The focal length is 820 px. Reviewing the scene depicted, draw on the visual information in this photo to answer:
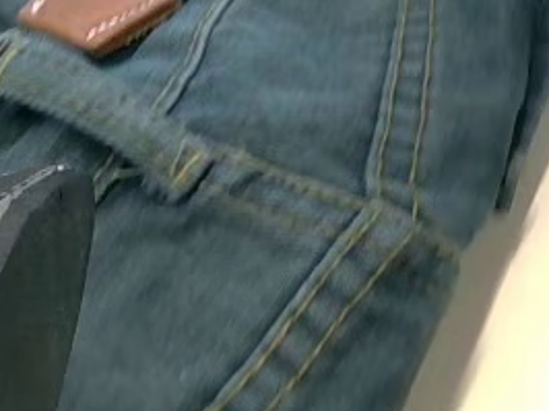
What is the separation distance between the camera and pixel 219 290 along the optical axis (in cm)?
15.2

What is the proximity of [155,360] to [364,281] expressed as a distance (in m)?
0.040

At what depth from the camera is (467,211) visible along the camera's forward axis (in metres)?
0.168

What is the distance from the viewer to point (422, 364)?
0.540 feet

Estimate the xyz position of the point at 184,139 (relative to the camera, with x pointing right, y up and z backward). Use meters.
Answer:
(-0.018, 0.014, -0.166)

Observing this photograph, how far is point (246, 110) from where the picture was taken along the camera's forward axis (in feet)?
0.561

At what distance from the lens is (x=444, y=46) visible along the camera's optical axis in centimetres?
18.2

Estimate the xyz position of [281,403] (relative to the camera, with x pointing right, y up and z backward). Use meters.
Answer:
(0.001, -0.034, -0.140)

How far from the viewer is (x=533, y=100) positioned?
18.9 cm

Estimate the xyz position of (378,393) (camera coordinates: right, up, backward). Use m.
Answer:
(0.019, -0.034, -0.150)

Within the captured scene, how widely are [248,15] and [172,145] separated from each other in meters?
0.045

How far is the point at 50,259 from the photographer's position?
8.5cm

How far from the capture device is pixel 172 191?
0.533 feet

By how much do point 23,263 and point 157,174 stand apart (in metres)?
0.089

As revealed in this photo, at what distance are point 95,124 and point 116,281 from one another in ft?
0.105

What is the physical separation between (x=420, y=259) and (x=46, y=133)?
8.1 cm

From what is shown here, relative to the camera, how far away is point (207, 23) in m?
0.191

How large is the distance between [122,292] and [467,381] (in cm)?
7.0
